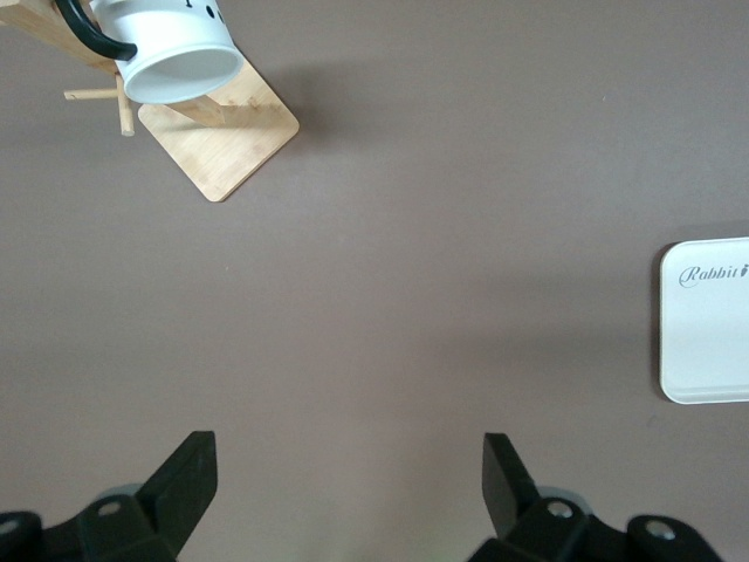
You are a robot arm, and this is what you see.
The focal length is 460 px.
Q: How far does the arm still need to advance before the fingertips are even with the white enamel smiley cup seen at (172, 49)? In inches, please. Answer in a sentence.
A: The forward offset of the white enamel smiley cup seen at (172, 49) from the gripper's fingertips along the gripper's pointing direction is 6.7 inches.
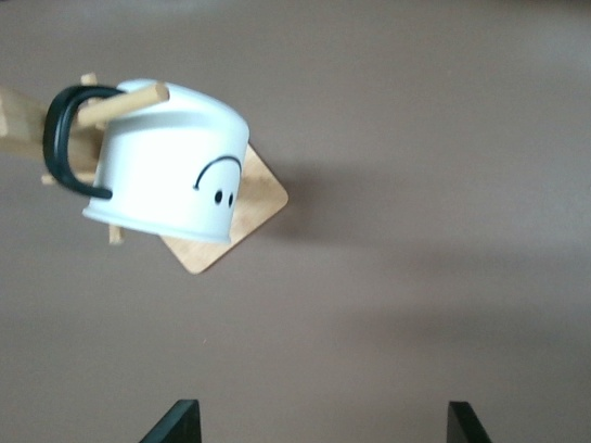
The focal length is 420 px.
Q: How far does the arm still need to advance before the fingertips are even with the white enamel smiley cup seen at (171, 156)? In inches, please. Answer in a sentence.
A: The forward offset of the white enamel smiley cup seen at (171, 156) from the gripper's fingertips along the gripper's pointing direction is 3.7 inches.
